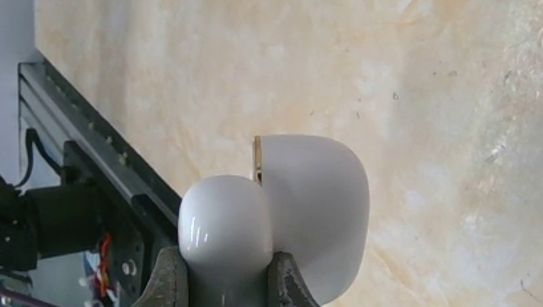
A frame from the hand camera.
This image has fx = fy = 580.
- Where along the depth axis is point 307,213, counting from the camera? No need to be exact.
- about 0.14 m
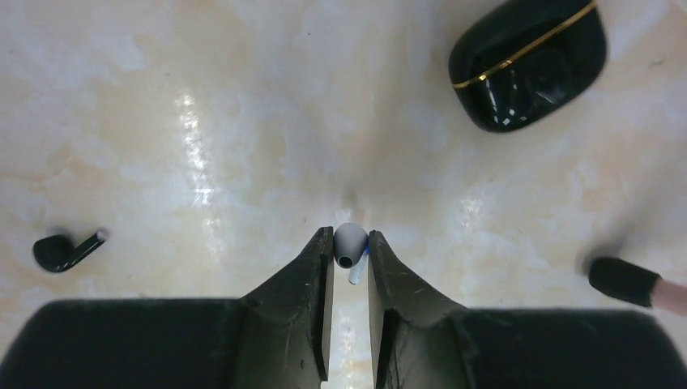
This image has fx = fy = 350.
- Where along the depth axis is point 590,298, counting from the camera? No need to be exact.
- about 0.19 m
